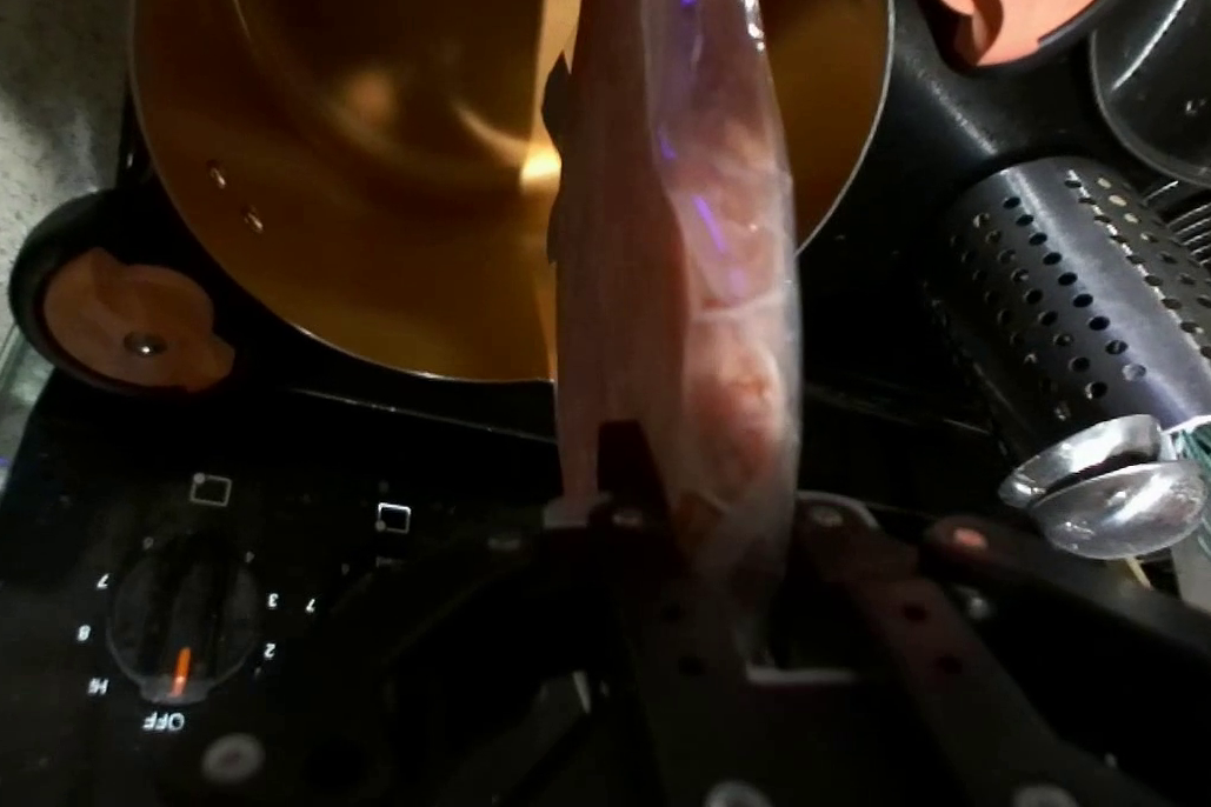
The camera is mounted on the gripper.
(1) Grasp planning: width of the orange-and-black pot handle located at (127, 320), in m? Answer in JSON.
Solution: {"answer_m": 0.054}
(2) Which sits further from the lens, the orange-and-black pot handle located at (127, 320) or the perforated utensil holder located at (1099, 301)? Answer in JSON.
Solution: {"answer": "perforated utensil holder"}
